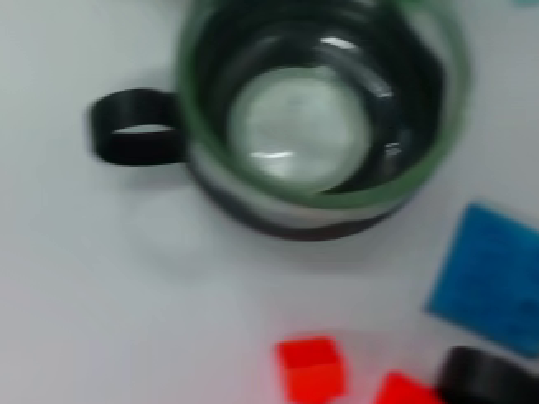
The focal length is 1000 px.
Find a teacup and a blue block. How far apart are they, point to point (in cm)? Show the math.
Teacup: pixel (318, 86), depth ≈ 29.7 cm
Blue block: pixel (500, 276), depth ≈ 27.2 cm
Offset across the image ≈ 6.9 cm
Depth offset = 29.7 − 27.2 = 2.5 cm
Total distance = √(offset across the image² + depth offset²) = √(6.9² + 2.5²) = 7.3 cm
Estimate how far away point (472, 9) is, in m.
0.310
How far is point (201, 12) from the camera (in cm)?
25.8
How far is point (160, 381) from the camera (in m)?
0.266
